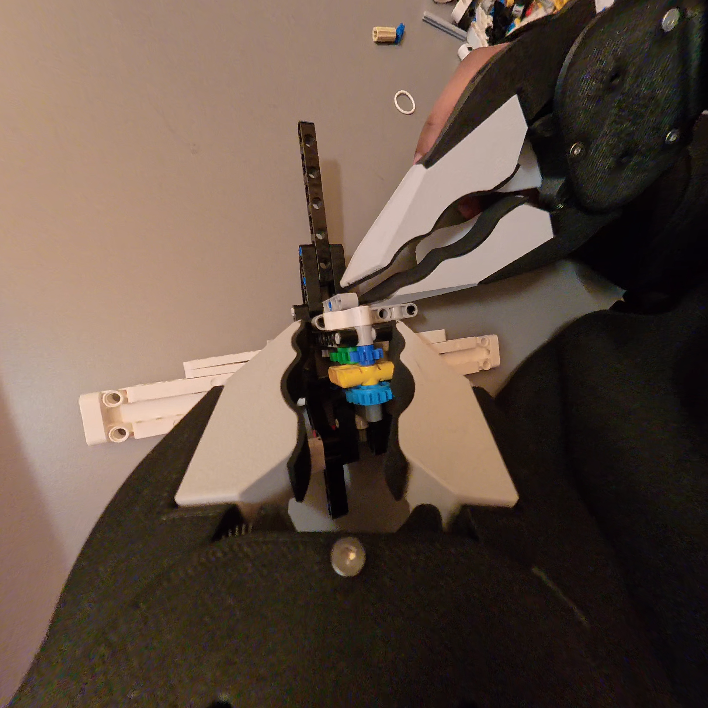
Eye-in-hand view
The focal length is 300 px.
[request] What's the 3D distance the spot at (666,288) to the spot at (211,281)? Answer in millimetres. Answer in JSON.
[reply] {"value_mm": 337}
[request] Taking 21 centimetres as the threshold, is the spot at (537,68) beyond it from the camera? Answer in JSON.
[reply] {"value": false}
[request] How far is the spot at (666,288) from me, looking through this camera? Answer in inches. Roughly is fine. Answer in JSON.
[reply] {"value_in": 9}
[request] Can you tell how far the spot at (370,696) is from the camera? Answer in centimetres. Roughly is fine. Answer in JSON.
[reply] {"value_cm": 4}
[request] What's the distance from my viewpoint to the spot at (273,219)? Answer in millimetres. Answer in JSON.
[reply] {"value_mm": 176}
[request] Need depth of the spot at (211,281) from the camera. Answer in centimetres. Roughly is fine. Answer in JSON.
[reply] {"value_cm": 16}
